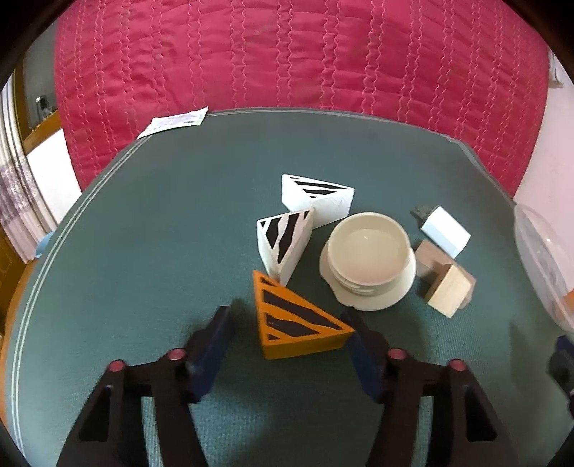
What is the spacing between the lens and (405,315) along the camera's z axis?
0.426ft

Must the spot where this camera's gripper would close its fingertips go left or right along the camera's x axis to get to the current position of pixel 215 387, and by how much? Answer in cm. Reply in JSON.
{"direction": "left", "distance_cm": 4.0}

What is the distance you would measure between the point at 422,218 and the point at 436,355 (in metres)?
0.14

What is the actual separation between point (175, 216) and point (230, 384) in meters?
0.15

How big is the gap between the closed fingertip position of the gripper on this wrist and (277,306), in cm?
2.7

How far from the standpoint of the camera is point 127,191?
0.711ft

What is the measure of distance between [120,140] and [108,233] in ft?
1.61

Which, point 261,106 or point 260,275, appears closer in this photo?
point 260,275

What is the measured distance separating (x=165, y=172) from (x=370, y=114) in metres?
0.47

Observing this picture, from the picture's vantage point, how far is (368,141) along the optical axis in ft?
1.01

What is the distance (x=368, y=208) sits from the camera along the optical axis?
0.20m

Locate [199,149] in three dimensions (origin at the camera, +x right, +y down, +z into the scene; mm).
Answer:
(-129, -148, 277)

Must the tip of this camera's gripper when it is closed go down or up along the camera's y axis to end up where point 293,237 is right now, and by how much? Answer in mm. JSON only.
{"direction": "up", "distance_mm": 43}

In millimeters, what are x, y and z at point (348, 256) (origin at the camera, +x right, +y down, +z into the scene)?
(35, 3, 124)

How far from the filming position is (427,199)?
8.47 inches

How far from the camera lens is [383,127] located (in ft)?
1.22

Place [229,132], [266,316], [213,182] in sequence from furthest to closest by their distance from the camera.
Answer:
[229,132] → [213,182] → [266,316]

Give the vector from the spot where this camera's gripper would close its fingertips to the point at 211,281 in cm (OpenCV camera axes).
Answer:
(-5.2, -1.5, 1.4)

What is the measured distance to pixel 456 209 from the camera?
0.21 metres

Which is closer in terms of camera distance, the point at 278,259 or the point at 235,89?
the point at 278,259

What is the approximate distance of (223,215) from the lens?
0.19 meters

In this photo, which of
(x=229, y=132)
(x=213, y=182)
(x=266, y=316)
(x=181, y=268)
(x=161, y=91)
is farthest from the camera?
(x=161, y=91)

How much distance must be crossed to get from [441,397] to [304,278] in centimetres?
11.1

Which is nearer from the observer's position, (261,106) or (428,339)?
(428,339)

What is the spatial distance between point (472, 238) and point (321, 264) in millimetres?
182

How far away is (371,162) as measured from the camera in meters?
0.26

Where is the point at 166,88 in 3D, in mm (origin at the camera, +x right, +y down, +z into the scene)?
(-294, -393, 361)
